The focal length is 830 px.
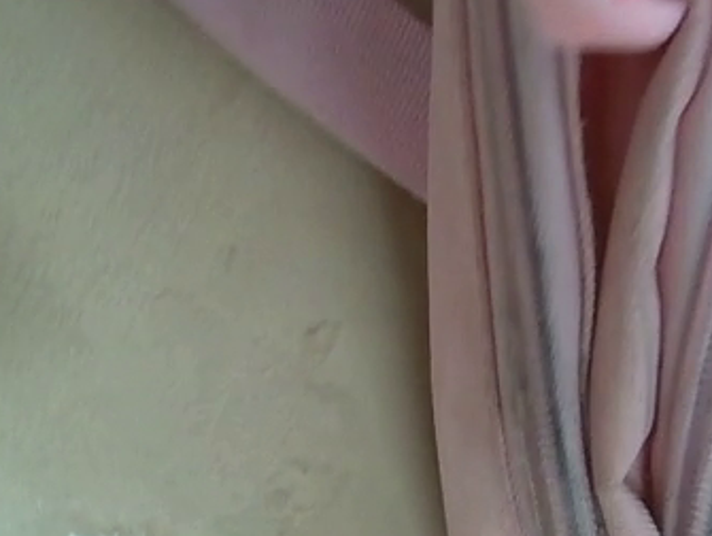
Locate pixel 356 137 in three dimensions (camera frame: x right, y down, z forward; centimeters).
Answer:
(0.0, -2.4, 15.8)

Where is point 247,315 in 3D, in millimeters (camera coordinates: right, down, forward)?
(-20, 9, 153)

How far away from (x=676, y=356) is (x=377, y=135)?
0.068m

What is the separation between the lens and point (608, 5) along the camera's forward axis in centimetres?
12.4

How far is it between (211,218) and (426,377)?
6.7 cm

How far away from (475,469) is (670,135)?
0.072 metres

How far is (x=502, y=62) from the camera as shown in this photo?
0.439 ft

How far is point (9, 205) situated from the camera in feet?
0.401

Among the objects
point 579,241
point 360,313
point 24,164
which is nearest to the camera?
point 24,164

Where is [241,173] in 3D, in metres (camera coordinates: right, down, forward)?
(-0.020, -0.016, 0.145)

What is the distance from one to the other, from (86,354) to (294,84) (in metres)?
0.059

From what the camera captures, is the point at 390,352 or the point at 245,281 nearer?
the point at 245,281

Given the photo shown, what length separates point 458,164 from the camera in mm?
145

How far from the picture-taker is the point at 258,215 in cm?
14.9

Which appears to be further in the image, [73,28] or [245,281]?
[245,281]

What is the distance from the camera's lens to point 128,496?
5.72 inches

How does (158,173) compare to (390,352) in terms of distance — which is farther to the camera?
(390,352)

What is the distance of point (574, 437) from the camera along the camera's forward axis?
0.507 feet

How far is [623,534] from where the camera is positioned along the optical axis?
158mm

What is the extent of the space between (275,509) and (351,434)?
0.074ft

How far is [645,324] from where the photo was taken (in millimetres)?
146

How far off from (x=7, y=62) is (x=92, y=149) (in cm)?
1.7

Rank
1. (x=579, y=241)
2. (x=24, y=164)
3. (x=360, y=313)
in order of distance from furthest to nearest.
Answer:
(x=360, y=313), (x=579, y=241), (x=24, y=164)
